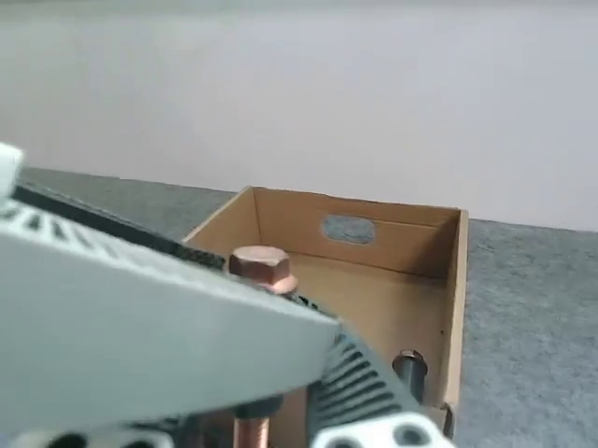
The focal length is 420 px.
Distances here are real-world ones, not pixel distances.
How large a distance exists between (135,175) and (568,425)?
0.56 m

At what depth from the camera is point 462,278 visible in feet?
0.82

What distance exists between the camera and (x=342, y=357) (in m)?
0.10

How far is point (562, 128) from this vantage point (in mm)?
388

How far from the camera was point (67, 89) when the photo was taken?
1.830 ft

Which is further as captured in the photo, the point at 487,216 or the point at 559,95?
the point at 487,216

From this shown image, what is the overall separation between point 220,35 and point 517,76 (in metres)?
0.30

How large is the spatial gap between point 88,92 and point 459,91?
45.5 cm

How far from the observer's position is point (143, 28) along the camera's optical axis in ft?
1.58

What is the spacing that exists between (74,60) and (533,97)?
0.53 metres

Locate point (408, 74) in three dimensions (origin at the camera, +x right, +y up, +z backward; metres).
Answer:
(0.099, 0.146, -0.409)

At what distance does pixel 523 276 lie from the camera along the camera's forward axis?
0.36 metres

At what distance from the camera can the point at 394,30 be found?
395 millimetres

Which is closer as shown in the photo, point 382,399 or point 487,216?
point 382,399

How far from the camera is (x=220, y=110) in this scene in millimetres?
497

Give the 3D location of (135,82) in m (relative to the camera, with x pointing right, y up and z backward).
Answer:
(-0.209, 0.174, -0.518)

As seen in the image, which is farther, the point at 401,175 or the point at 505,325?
the point at 401,175

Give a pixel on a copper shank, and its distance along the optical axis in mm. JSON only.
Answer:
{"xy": [249, 434], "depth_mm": 122}
